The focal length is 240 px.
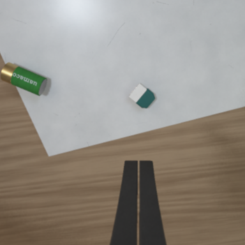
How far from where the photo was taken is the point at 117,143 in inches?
14.81

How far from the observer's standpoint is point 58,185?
0.409 meters

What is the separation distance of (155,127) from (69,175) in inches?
6.41

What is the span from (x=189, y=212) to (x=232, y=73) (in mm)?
243

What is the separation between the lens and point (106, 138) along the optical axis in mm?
372

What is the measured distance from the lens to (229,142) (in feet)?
1.193

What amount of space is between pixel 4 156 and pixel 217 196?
35.7cm

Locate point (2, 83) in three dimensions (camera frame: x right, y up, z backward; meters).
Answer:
(-0.167, 0.055, -0.356)

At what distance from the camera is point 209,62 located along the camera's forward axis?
0.324 meters

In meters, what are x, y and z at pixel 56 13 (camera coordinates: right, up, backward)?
(-0.082, 0.136, -0.318)

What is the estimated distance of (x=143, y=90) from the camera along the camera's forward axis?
33.3 centimetres

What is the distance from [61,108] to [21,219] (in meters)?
0.227

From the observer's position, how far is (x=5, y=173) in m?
0.407

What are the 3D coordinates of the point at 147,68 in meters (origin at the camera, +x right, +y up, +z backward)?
(0.035, 0.073, -0.333)

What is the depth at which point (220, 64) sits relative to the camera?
12.75 inches

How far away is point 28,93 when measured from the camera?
14.02 inches
